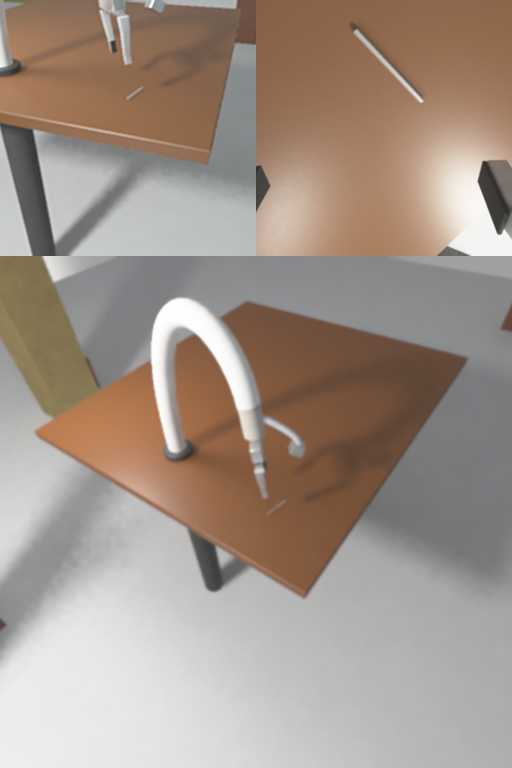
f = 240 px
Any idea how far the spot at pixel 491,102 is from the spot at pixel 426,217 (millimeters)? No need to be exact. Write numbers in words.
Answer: one hundred thirty-two millimetres
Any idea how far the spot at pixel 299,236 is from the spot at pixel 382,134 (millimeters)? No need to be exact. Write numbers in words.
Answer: one hundred thirty-six millimetres
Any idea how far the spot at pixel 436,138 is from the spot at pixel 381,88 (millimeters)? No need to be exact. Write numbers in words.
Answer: sixty-four millimetres
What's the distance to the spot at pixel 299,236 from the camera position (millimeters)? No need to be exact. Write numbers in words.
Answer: two hundred forty-one millimetres
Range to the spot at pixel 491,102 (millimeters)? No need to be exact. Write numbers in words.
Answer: one hundred ninety-one millimetres
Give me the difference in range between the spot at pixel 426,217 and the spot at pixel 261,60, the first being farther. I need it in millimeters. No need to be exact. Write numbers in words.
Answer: eighty millimetres
